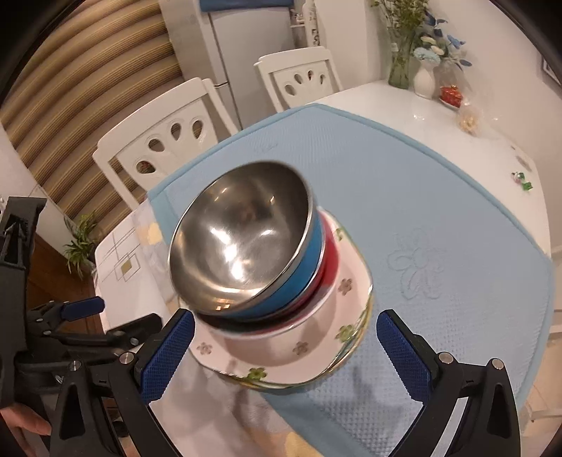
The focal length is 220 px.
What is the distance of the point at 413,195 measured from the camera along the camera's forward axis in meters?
0.287

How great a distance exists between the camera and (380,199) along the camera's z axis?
11.46 inches

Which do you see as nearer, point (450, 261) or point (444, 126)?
point (450, 261)

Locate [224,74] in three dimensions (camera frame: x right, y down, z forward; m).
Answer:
(-0.275, -0.825, 0.758)

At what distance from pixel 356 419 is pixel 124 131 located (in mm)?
653

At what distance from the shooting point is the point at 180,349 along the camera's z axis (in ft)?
0.287

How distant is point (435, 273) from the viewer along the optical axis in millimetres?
222

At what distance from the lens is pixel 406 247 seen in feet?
0.812

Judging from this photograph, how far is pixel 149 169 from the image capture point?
45.1 centimetres

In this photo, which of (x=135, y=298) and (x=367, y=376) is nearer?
(x=367, y=376)

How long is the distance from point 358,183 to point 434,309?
8.42 inches

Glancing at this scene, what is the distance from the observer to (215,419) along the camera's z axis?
178 mm

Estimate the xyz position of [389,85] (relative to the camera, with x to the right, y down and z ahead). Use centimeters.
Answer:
(41.5, -62.7, 58.3)

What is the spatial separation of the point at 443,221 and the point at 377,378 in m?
0.239

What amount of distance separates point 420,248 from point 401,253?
1.27 inches

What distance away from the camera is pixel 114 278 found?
0.314 meters

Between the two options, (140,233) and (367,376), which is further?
(140,233)
